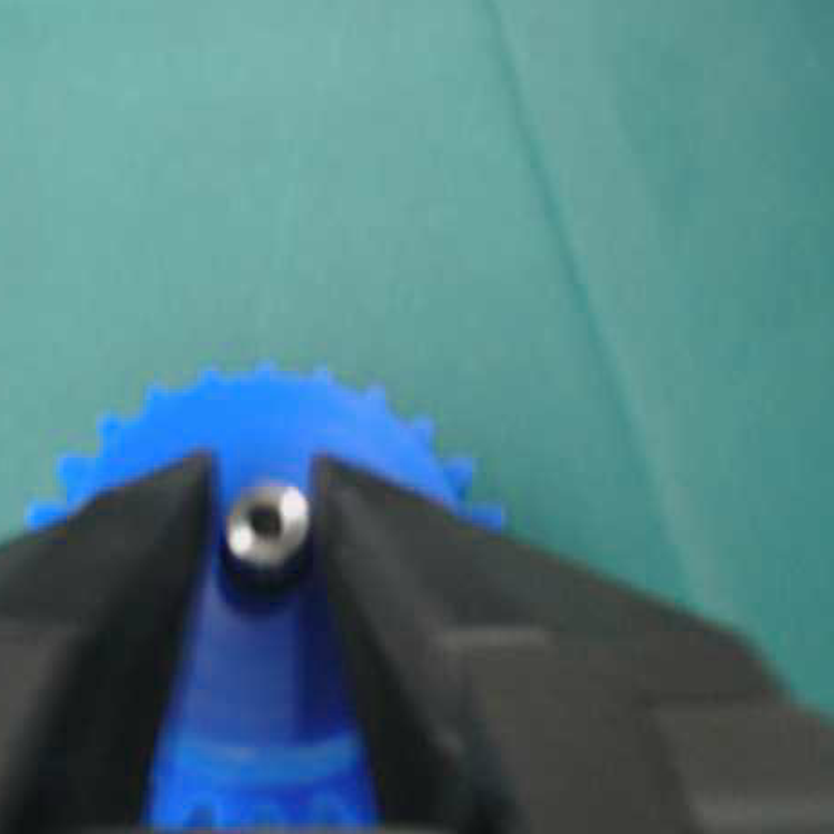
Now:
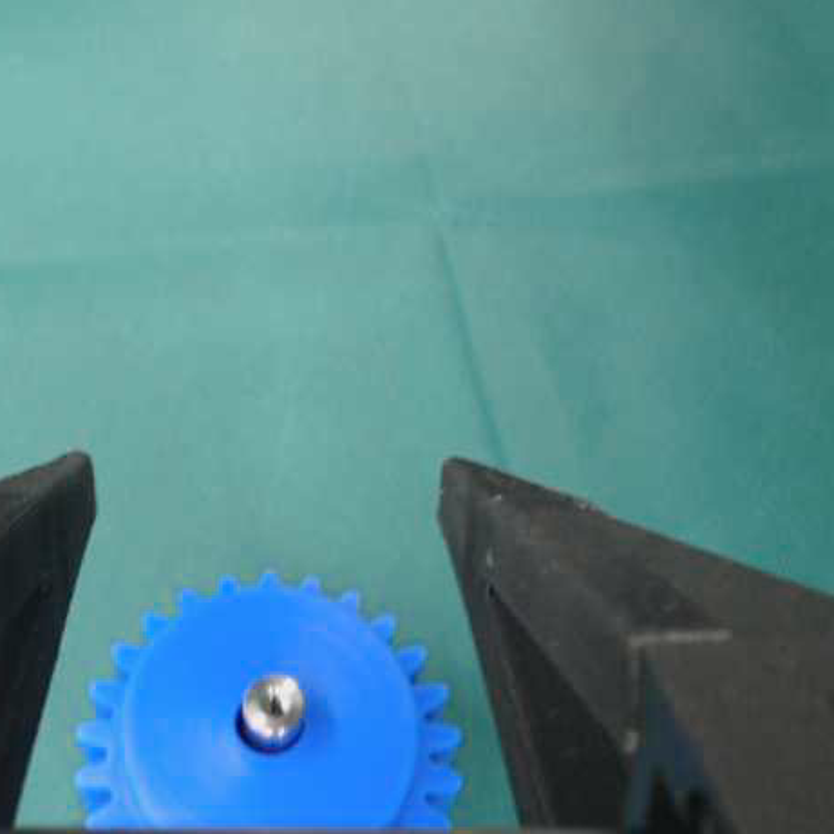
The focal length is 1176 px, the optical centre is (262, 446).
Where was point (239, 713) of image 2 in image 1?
[224, 538]
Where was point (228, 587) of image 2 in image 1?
[212, 379]
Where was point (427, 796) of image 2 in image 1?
hidden
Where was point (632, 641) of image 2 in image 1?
on the gripper
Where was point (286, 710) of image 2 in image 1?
[286, 527]
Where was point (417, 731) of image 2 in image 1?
hidden
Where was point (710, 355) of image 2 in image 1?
[826, 111]
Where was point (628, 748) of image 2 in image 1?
on the gripper
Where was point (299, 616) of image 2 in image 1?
[306, 409]
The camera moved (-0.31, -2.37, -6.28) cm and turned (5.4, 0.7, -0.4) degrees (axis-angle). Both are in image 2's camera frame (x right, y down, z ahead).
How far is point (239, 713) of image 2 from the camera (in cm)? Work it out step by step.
Match in image 1: (224, 538)
Lens distortion: small
With the camera's turn undone = (224, 538) rotated by (-5.4, -0.7, 0.4) degrees = (208, 650)
Shift in y = 650 - 713 = -63 px
Pixels from centre = 650 - 446 = 204 px
Depth = (focal length × move down - pixels from centre × move ahead) / shift = (1176 × (-2.37) - 204 × (-6.28)) / (-63) = (-2787.12 - (-1281.12)) / (-63) = -1506 / (-63) = 23.9 cm
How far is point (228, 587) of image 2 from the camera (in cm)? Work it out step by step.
Match in image 1: (212, 379)
Lens distortion: small
With the camera's turn undone = (212, 379) rotated by (-5.4, -0.7, 0.4) degrees = (198, 490)
Shift in y = 490 - 587 = -97 px
Pixels from centre = 490 - 446 = 44 px
Depth = (focal length × move down - pixels from centre × move ahead) / shift = (1176 × (-2.37) - 44 × (-6.28)) / (-97) = (-2787.12 - (-276.32)) / (-97) = -2510.8 / (-97) = 25.9 cm
